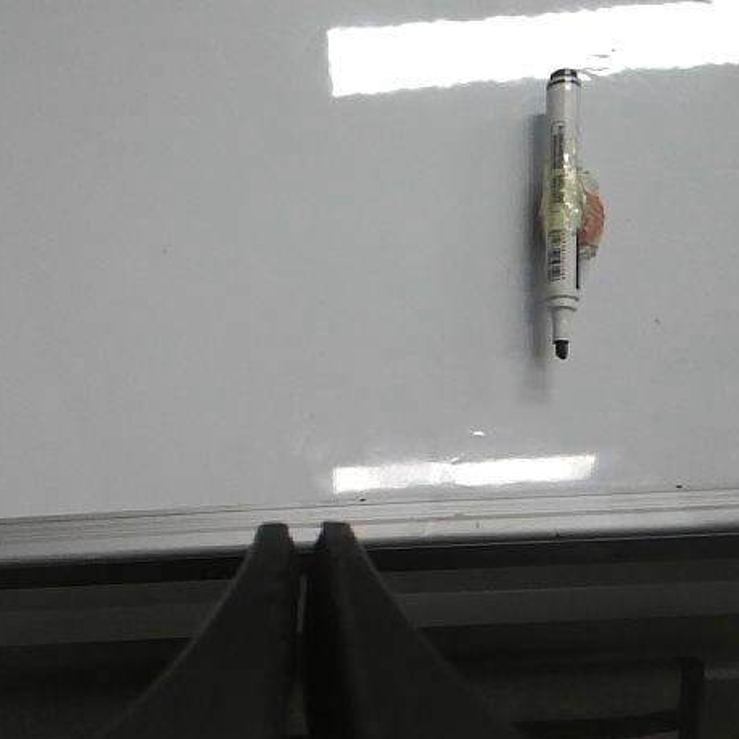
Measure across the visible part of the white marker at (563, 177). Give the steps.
Physical span ≈ 13.4 cm
Endpoints: (563, 70), (563, 358)
Span in pixels = 358 − 70 = 288 px
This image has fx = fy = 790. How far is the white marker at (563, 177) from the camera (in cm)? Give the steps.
Distance from the camera = focal length × physical span / span in pixels = 790 × 13.4 / 288 = 36.8 cm
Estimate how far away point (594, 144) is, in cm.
38.5
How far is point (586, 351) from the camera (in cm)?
36.1
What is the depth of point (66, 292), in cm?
36.3
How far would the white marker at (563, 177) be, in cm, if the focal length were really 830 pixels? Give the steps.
Distance from the camera = focal length × physical span / span in pixels = 830 × 13.4 / 288 = 38.6 cm
